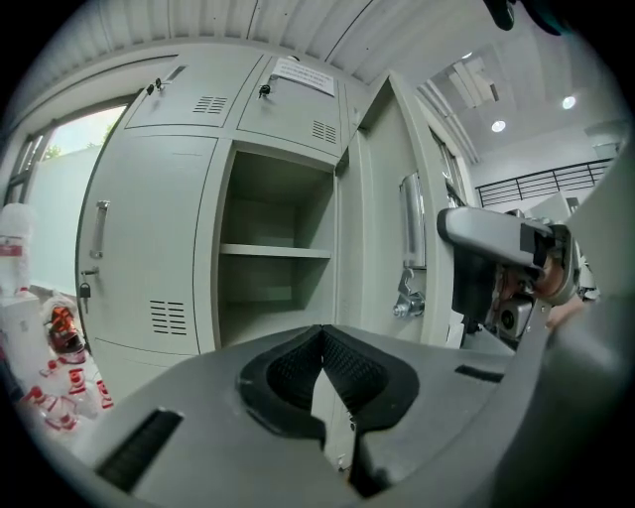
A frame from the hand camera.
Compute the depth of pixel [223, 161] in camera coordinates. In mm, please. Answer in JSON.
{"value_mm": 231}
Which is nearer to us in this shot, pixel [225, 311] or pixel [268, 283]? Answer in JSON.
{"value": "pixel [225, 311]"}
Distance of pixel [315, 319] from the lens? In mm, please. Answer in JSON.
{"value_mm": 452}
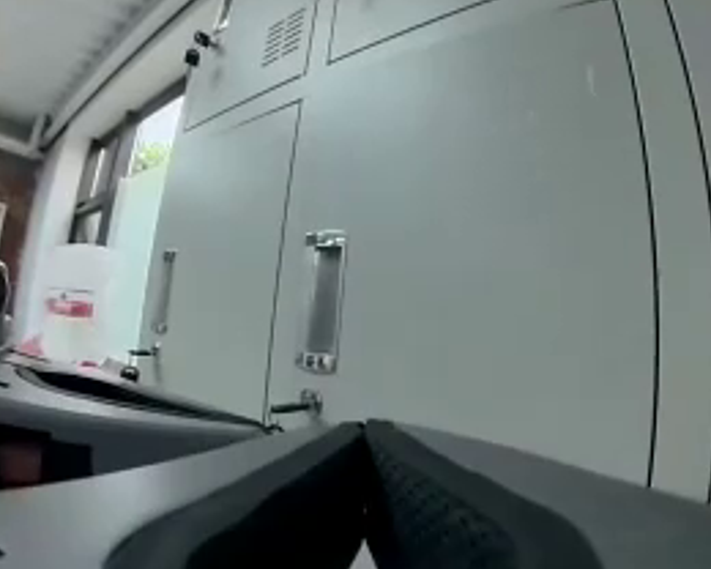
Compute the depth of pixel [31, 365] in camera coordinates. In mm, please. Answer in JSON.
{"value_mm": 134}
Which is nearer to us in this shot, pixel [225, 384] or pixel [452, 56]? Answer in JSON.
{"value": "pixel [452, 56]"}
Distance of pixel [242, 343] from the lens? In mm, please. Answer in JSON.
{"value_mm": 390}
